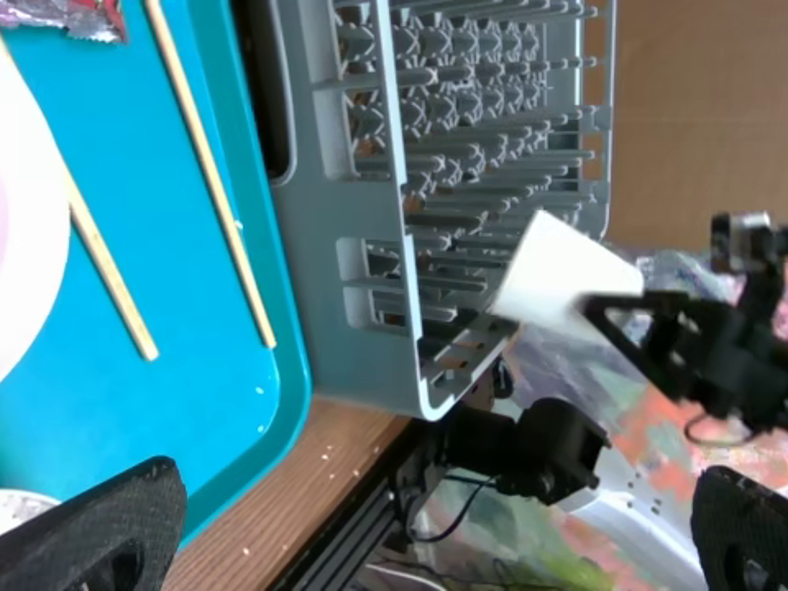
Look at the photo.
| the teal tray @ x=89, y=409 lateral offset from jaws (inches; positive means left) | +6.7 |
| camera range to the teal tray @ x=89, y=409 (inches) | 10.1 |
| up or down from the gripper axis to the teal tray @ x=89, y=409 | down |
